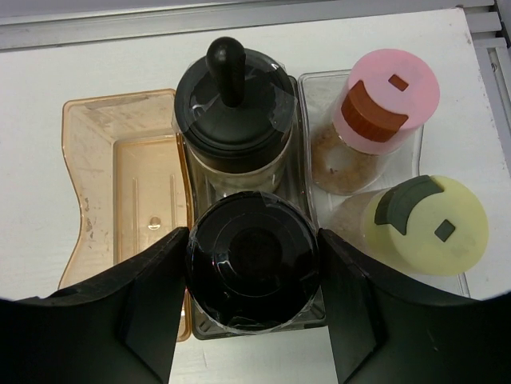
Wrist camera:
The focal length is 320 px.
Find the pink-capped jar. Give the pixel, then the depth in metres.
x=383, y=104, 0.15 m
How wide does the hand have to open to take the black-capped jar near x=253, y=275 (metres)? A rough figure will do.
0.05 m
